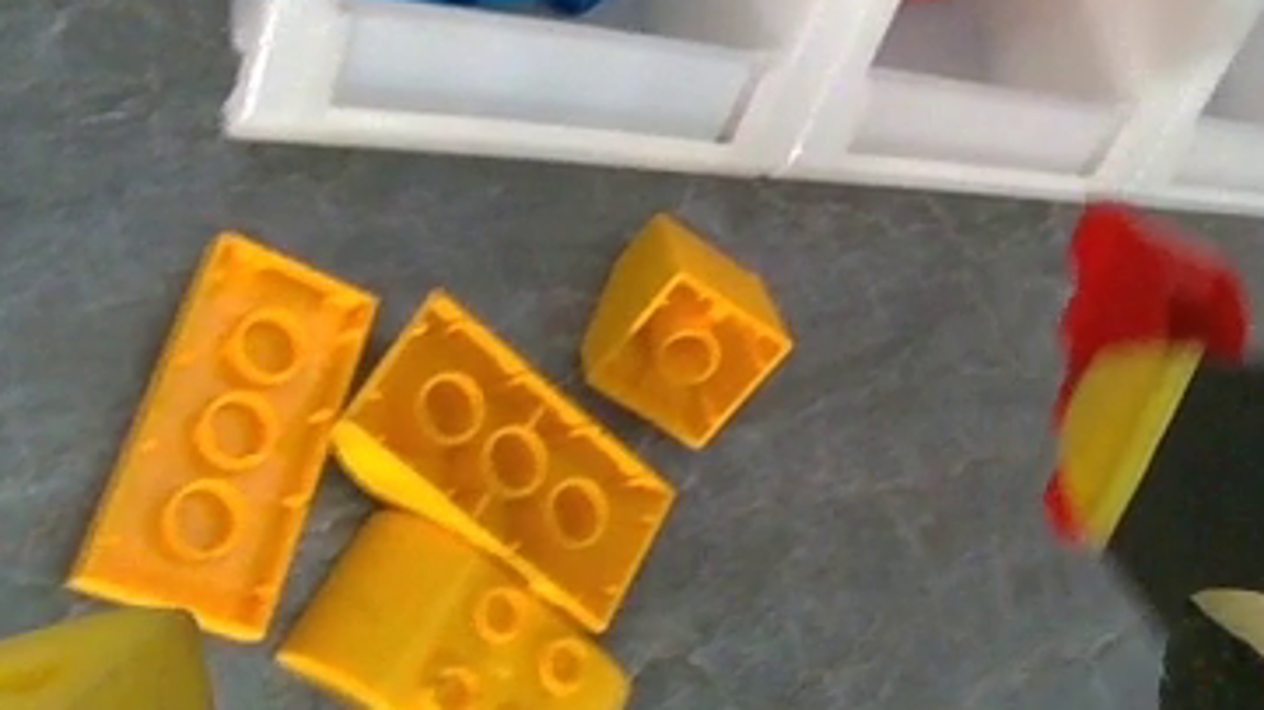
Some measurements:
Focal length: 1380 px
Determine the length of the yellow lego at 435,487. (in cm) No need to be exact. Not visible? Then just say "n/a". 6 cm.
